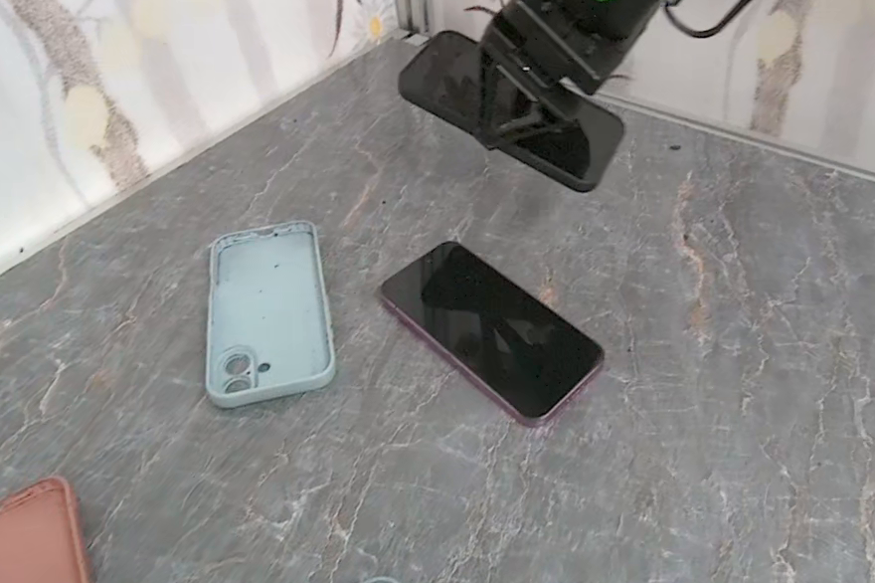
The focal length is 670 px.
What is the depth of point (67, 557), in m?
0.325
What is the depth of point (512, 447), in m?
0.369
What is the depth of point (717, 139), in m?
0.592
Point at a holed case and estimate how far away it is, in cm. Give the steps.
Location: (268, 312)
Edges: (207, 323), (328, 304)
Apparent size = √((328 - 207)² + (323 - 304)²) = 122 px
True size ≈ 7.8 cm
Distance from the camera = focal length × true size / apparent size = 670 × 7.8 / 122 = 42.8 cm
